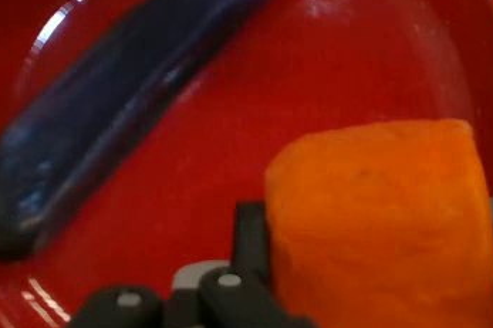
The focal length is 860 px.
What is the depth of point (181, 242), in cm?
34.6
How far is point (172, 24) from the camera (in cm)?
32.8
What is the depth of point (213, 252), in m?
0.344
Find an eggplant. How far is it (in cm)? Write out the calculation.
Pixel: (24, 188)
Edge pixels: (113, 25), (181, 86)
Apparent size = sqrt((181 - 113)^2 + (86 - 25)^2) = 91 px
Actual size: about 3.5 cm
Distance from the camera = focal length * actual size / apparent size = 860 * 3.5 / 91 = 33.1 cm
